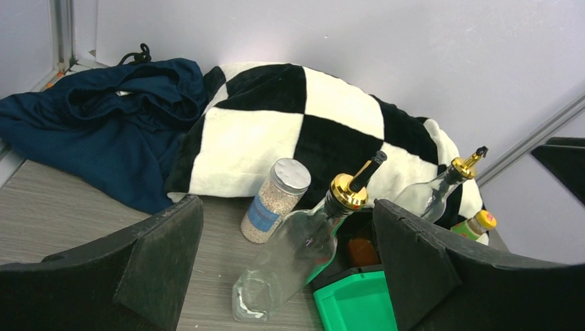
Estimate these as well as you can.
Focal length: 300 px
the point at <259, 15> camera range - 60 centimetres
the point at <379, 226> observed depth - 14 centimetres
camera proximity the point at <424, 309> vs the point at <41, 248> - the point at <424, 309>
further back: the point at <16, 141> or the point at <250, 27> - the point at <250, 27>
the point at <282, 265> depth - 32 centimetres
